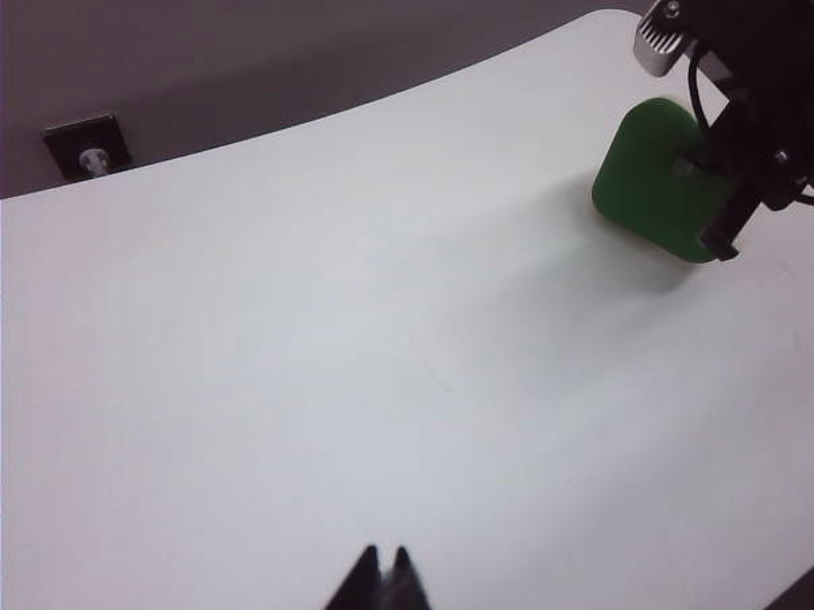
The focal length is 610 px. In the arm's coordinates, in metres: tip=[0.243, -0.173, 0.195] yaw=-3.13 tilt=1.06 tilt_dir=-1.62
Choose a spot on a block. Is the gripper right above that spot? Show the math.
Block: pixel (654, 181)
Going straight down, the gripper lands: below the image
Error right in the image ~ 0.167 m
Error up in the image ~ 0.285 m
Image right, in the arm's axes = (cos(yaw), sin(yaw)) = (cos(-3.13), sin(-3.13)) = (-1.000, -0.012)
Image up, in the arm's axes = (-sin(yaw), cos(yaw)) = (0.012, -1.000)
Move = error right * image right + error up * image up = 0.167 * (-1.000, -0.012) + 0.285 * (0.012, -1.000) = (-0.164, -0.287) m
New position = tip + move = (0.243, -0.173) + (-0.164, -0.287) = (0.079, -0.460) m
Length of the move = sqrt((-0.164)**2 + (-0.287)**2) = 0.331 m
Lined up (within 0.02 m)? 0.331 >= 0.02, so no
